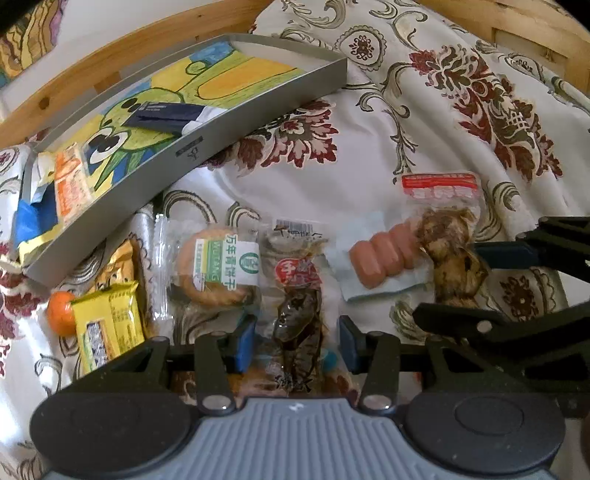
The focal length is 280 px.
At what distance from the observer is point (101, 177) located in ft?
0.70

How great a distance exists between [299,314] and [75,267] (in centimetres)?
18.8

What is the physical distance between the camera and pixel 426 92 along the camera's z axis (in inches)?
8.18

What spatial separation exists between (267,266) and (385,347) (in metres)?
0.10

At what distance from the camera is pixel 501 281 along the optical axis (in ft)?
0.50

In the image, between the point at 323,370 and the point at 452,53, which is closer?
the point at 323,370

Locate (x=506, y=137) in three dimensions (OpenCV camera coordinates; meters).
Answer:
(0.190, -0.109, 0.178)

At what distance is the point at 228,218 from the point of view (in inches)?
7.19

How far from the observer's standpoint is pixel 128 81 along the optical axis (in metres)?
0.28

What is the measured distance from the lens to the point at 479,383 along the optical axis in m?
0.06

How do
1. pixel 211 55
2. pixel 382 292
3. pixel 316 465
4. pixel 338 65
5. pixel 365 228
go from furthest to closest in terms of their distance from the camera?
pixel 211 55 > pixel 338 65 > pixel 365 228 > pixel 382 292 > pixel 316 465

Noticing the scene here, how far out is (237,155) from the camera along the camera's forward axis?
0.21 meters

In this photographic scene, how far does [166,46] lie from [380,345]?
49.1 centimetres

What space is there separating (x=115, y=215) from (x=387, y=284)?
20.1 cm

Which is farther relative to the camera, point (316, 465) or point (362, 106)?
point (362, 106)

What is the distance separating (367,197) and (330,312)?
0.318ft

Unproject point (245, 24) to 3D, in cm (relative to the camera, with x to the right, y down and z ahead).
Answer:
(-9.5, -41.5, 35.2)

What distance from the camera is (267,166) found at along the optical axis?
0.21 metres

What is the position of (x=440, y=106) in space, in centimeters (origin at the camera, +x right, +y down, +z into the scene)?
(13.1, -13.8, 19.9)

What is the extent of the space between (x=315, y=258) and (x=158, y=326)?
4.44 inches

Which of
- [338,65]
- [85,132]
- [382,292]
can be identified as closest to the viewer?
[382,292]

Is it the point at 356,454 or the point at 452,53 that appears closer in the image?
the point at 356,454

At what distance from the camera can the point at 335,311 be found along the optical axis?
0.17m
